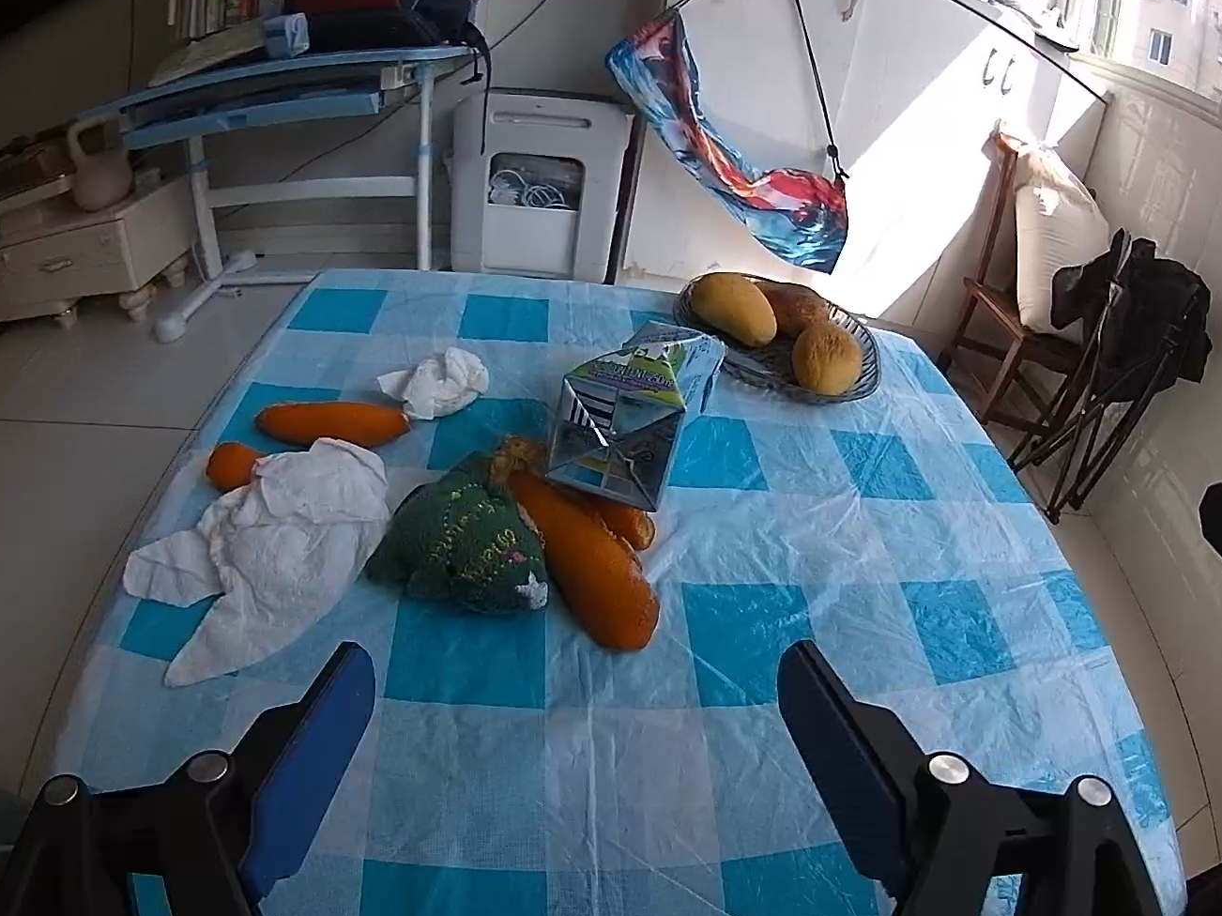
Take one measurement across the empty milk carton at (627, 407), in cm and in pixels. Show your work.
Real span ≈ 4.4 cm
Edge pixels: (562, 379), (679, 431)
Span in pixels = sqrt((679 - 562)^2 + (431 - 379)^2) = 128 px
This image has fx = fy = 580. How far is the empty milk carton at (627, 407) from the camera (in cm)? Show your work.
Depth = focal length * real span / span in pixels = 580 * 4.4 / 128 = 19.9 cm
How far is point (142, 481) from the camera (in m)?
0.772
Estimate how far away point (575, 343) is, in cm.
34.4
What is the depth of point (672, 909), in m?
0.138
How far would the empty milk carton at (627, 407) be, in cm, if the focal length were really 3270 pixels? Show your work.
Depth = focal length * real span / span in pixels = 3270 * 4.4 / 128 = 112.4 cm
